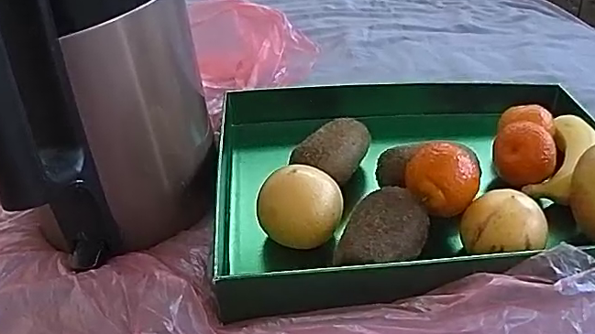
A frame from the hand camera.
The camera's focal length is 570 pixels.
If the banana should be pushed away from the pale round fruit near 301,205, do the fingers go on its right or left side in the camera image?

left

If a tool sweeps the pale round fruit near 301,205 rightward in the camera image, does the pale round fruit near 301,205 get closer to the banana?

yes

